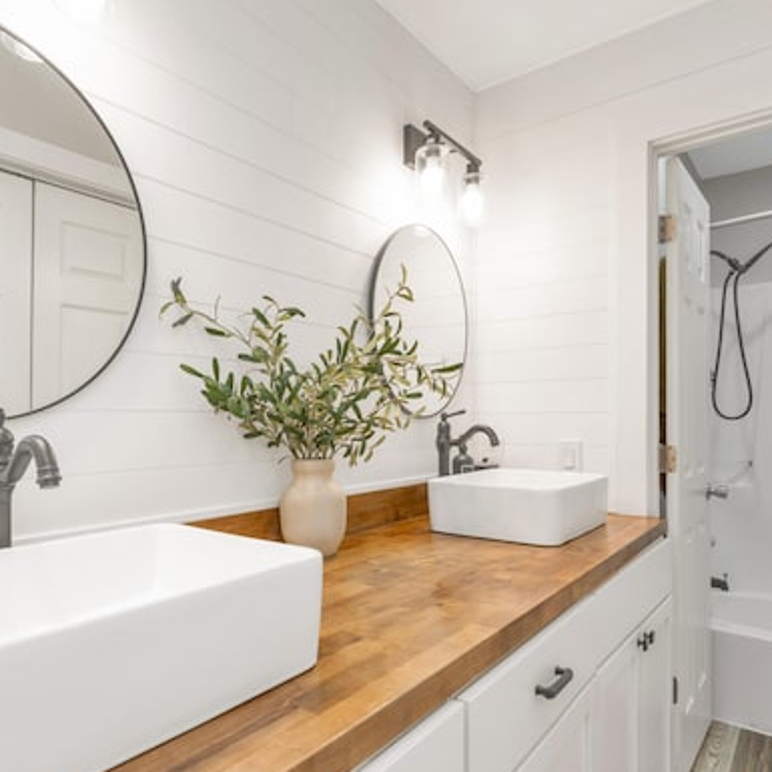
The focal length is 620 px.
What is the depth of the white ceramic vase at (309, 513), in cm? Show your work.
Opposite edges: (325, 458), (325, 557)
Real size ≈ 20.1 cm
Apparent size = 557 - 458 = 99 px
Depth = focal length × real size / apparent size = 620 × 20.1 / 99 = 125.9 cm
